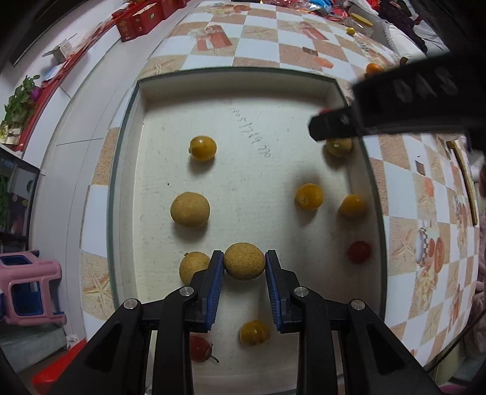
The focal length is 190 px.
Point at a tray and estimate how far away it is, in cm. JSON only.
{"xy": [234, 79], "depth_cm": 15.5}
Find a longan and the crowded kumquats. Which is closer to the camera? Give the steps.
Longan: pixel (243, 260), depth: about 10.9 cm
Crowded kumquats: pixel (308, 196), depth: about 13.6 cm
Comparison: 10.9 < 13.6
Answer: longan
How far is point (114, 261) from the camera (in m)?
0.106
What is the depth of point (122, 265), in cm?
11.5
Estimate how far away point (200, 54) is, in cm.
18.8
